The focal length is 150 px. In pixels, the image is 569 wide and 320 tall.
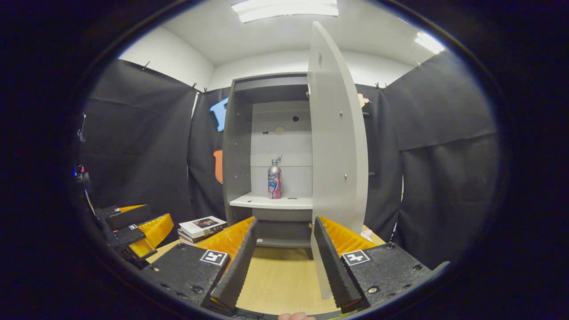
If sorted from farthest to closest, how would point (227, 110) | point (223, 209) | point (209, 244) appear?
point (223, 209), point (227, 110), point (209, 244)

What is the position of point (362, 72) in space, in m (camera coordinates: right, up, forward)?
(0.944, 1.269, 1.216)

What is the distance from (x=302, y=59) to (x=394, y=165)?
73.45 inches

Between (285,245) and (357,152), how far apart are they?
54.3 cm

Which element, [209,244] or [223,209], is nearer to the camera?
[209,244]

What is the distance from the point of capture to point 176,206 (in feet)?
2.843

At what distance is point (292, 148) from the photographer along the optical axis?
79.7cm

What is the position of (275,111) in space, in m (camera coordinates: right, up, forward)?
(-0.061, 0.364, 0.830)

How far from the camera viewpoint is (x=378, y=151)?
0.982 m

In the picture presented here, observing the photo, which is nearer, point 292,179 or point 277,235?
point 277,235

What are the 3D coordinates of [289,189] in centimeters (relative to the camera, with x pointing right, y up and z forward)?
(2.2, -16.3, 77.9)

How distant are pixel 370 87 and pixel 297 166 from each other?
1179mm

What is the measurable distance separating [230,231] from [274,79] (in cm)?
72.6

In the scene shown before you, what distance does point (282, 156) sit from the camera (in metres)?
0.799

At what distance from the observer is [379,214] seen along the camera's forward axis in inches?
37.92

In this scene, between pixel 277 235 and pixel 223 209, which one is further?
pixel 223 209

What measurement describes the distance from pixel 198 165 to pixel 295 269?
112.0 centimetres

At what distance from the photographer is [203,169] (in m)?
1.065

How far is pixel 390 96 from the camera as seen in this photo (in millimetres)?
916

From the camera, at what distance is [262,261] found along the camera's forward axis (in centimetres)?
50.0

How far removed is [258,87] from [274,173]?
0.483 metres

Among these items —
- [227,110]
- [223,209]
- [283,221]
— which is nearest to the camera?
[227,110]

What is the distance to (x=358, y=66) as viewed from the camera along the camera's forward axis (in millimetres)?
1231
